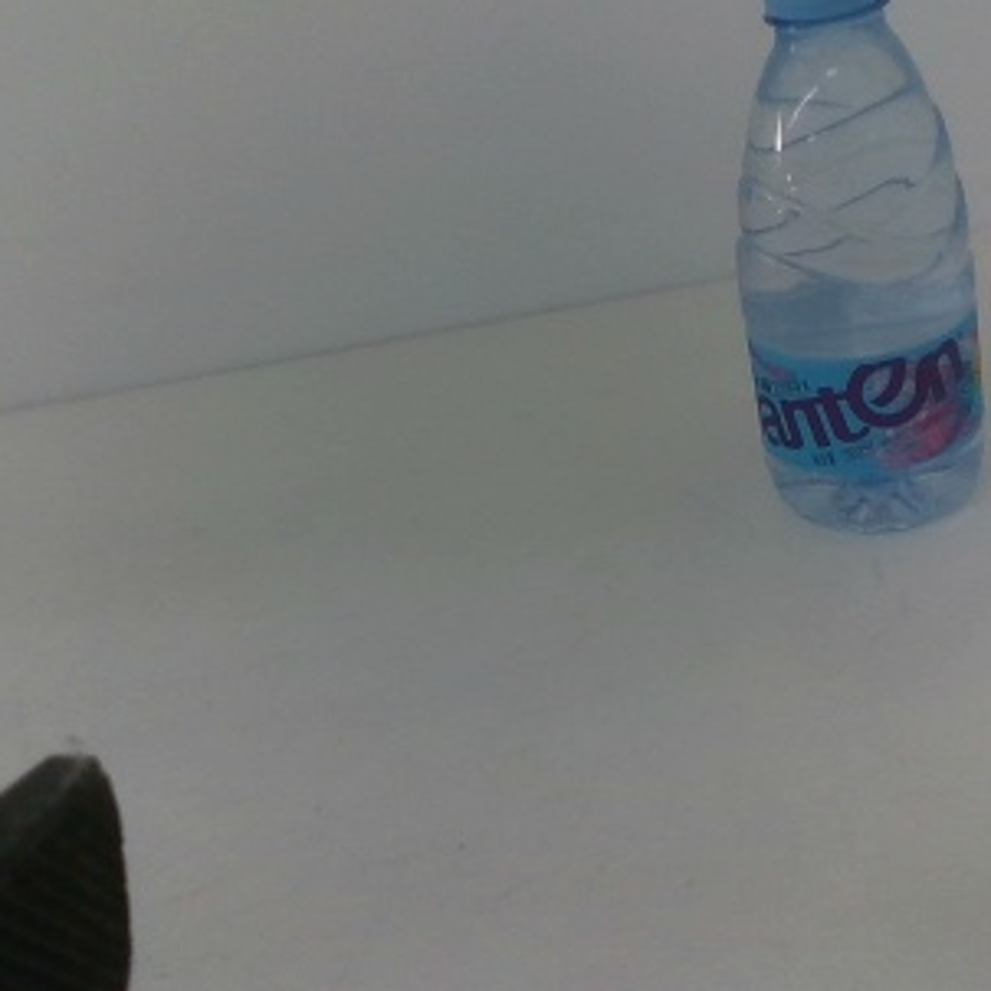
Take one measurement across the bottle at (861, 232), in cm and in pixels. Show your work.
Physical size ≈ 6.0 cm
Endpoints: (739, 241), (965, 226)
Apparent size = √((965 − 739)² + (241 − 226)²) = 226 px
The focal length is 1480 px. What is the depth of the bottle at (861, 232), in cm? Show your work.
Distance = focal length × physical size ÷ apparent size = 1480 × 6.0 ÷ 226 = 39.3 cm
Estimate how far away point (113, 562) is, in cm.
52.1
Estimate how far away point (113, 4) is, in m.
0.58
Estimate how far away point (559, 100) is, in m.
0.59
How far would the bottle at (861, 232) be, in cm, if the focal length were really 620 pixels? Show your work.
Distance = focal length × physical size ÷ apparent size = 620 × 6.0 ÷ 226 = 16.5 cm
